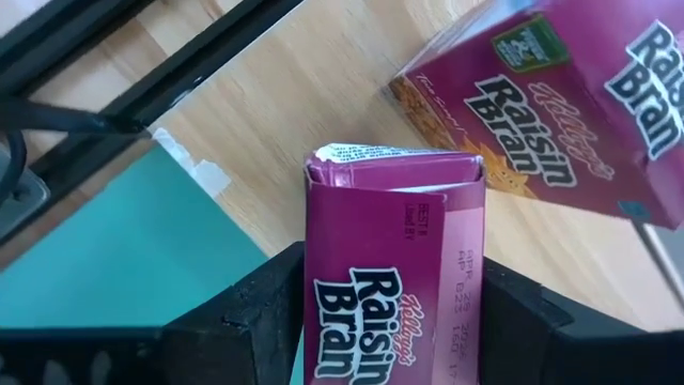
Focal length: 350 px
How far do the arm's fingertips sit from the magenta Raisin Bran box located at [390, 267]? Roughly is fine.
0.04 m.
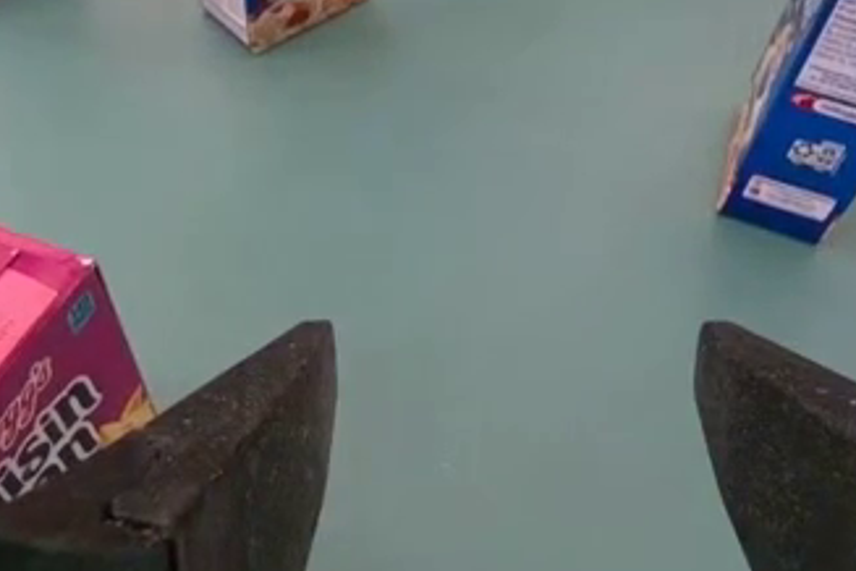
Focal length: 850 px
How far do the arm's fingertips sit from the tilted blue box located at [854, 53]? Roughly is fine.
0.22 m.
